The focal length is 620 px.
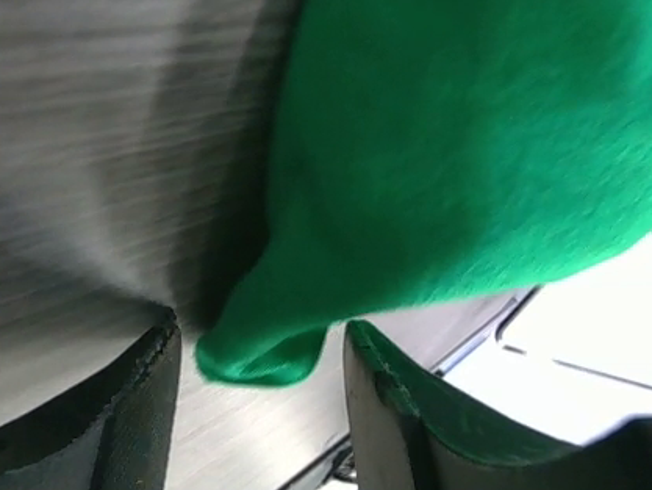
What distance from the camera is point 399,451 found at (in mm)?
89

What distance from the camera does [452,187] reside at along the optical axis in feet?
0.297

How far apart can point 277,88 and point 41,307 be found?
5.7 centimetres

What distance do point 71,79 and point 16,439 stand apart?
1.78 inches

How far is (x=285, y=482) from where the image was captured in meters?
0.490

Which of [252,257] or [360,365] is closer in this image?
[360,365]

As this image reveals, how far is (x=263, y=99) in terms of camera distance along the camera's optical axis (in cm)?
11.0

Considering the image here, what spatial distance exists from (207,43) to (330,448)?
51.3 cm

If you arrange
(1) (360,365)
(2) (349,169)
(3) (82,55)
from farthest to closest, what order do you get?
(1) (360,365) → (2) (349,169) → (3) (82,55)

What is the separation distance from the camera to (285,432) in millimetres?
344

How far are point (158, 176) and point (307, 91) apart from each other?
29 mm

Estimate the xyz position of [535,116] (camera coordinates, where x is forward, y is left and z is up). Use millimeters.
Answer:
(85, -28, 17)

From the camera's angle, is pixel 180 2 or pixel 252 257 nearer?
pixel 180 2

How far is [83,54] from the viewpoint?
0.075 m

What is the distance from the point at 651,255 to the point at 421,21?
1.861 feet

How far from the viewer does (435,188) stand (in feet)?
0.300

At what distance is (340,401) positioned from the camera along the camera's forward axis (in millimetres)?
409

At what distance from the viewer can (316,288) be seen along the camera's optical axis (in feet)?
0.357

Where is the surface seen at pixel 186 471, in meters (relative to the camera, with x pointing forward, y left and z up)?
(0.251, 0.058, -0.094)

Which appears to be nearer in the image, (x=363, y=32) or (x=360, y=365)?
(x=363, y=32)

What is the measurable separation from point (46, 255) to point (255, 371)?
0.056 meters

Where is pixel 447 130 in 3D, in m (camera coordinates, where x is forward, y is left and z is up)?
(0.088, -0.017, 0.016)

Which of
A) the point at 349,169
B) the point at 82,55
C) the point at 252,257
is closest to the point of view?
the point at 82,55
